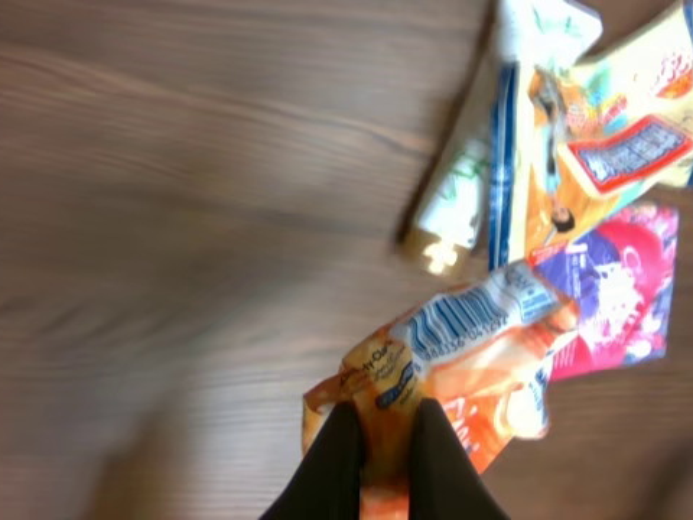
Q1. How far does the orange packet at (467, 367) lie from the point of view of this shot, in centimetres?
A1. 9.8

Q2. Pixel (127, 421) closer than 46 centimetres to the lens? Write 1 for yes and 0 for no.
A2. 1

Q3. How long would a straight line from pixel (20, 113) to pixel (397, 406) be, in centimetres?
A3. 32.5

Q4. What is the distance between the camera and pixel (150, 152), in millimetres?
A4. 320

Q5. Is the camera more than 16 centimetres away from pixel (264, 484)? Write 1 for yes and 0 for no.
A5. 1

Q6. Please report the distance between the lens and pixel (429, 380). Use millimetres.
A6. 95

